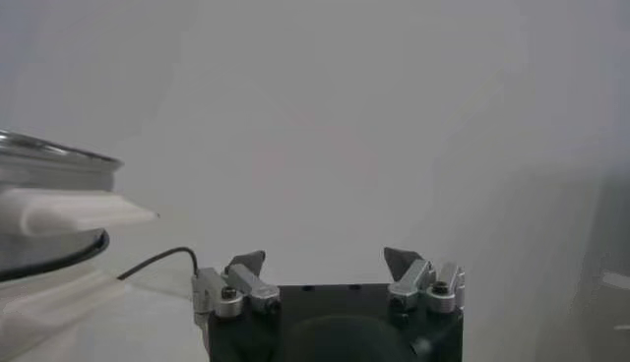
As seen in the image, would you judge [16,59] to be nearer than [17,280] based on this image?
No

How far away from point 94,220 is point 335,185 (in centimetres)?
39.8

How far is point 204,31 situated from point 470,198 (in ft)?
1.774

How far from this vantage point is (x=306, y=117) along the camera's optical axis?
552mm

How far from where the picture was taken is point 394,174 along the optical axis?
1.795ft

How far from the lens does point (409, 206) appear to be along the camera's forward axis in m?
0.546

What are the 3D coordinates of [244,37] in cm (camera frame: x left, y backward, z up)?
(12.7, -56.2, 25.9)

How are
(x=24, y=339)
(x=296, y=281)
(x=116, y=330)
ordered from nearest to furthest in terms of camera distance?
(x=24, y=339)
(x=116, y=330)
(x=296, y=281)

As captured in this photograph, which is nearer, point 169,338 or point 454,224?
point 169,338

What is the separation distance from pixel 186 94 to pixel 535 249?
653 millimetres

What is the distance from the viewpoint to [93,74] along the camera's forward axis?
56.7 cm

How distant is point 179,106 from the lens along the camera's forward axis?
22.05 inches

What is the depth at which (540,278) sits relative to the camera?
0.546 meters

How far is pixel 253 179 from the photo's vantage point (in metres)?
0.549

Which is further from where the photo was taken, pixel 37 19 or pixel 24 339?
pixel 37 19

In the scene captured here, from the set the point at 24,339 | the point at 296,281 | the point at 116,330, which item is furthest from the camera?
the point at 296,281

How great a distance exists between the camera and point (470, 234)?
54.6cm

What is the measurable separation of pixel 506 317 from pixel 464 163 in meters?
0.271

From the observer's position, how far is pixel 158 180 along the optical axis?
551 mm

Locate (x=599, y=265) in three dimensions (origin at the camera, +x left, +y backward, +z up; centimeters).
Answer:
(-48.2, -54.7, -13.3)

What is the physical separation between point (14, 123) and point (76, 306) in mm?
572

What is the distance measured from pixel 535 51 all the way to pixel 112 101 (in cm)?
73.9

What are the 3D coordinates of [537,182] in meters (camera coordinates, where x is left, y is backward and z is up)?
(-0.375, -0.547, 0.008)
